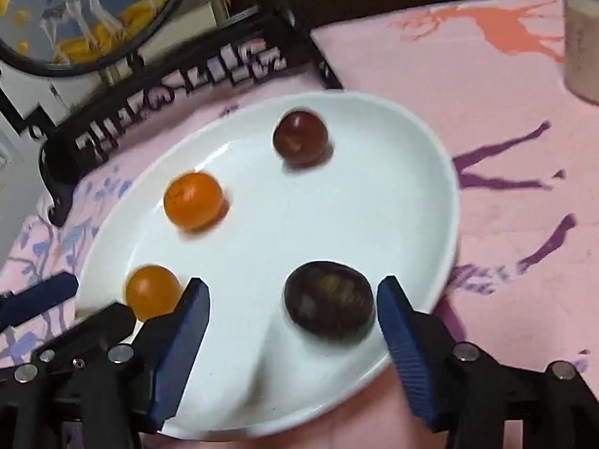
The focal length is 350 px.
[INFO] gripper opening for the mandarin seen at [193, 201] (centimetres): 4.5
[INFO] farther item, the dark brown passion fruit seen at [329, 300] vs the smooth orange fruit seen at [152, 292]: smooth orange fruit
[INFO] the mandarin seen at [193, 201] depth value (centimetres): 23.5
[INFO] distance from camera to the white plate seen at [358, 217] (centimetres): 20.8
